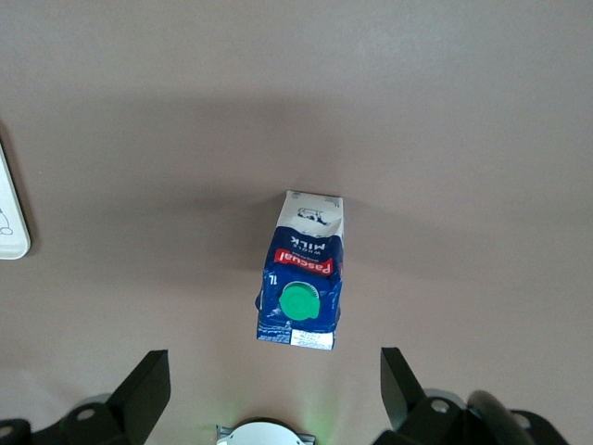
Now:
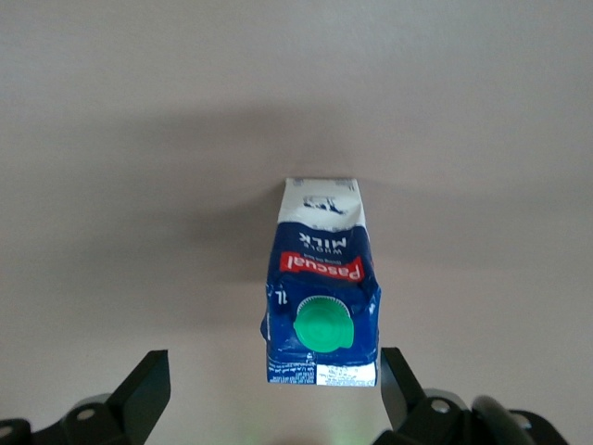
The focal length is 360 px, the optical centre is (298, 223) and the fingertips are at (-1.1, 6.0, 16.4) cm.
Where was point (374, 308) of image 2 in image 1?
[336, 294]
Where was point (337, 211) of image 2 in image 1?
[322, 223]
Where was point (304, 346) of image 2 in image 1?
[285, 315]
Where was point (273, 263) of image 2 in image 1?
[270, 256]
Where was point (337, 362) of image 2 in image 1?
[307, 328]
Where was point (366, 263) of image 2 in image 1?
[336, 263]
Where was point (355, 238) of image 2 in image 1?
[331, 244]
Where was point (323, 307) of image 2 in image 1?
[301, 289]
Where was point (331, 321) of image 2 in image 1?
[305, 299]
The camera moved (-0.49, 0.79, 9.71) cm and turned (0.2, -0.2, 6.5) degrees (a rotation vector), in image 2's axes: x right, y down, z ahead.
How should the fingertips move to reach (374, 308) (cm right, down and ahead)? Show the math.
Same point in image 1: (336, 294)
Lens distortion: small
Corrected for the turn = (336, 294) rotated by (-0.2, 0.2, -6.5) degrees = (345, 290)
Disparity in x = 345 - 374 = -29 px
Pixels from centre = 345 - 298 = 47 px
Depth = (focal length × move right - pixels from centre × move ahead) / disparity = (360 × (-0.49) - 47 × 9.71) / (-29) = (-176.4 - 456.37) / (-29) = -632.77 / (-29) = 21.8 cm
Right of the camera = (x - centre x) × depth / focal length = (374 - 298) × 21.8 / 360 = 4.6 cm
Down from the camera = (y - centre y) × depth / focal length = (308 - 223) × 21.8 / 360 = 5.1 cm
From the fingertips = (right, down, depth) - fingertips = (4.6, 5.1, 21.8) - (-1.1, 6.0, 16.4) = (5.7, -0.9, 5.4) cm
Between the fingers? no
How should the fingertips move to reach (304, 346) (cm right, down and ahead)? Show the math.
Same point in image 1: (285, 315)
Lens distortion: small
Corrected for the turn = (285, 315) rotated by (-0.2, 0.2, -6.5) degrees = (297, 317)
Disparity in y = 317 - 346 = -29 px
Pixels from centre = 317 - 223 = 94 px
Depth = (focal length × move down - pixels from centre × move ahead) / disparity = (360 × 0.79 - 94 × 9.71) / (-29) = (284.4 - 912.74) / (-29) = -628.34 / (-29) = 21.7 cm
Right of the camera = (x - centre x) × depth / focal length = (304 - 298) × 21.7 / 360 = 0.4 cm
Down from the camera = (y - centre y) × depth / focal length = (346 - 223) × 21.7 / 360 = 7.4 cm
From the fingertips = (right, down, depth) - fingertips = (0.4, 7.4, 21.7) - (-1.1, 6.0, 16.4) = (1.5, 1.4, 5.3) cm
Between the fingers? no
